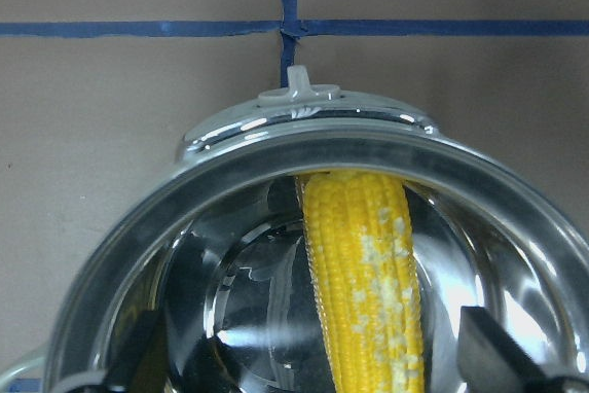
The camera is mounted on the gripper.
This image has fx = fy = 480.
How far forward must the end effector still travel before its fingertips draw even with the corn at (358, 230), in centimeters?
approx. 6.2cm

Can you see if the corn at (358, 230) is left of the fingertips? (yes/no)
no

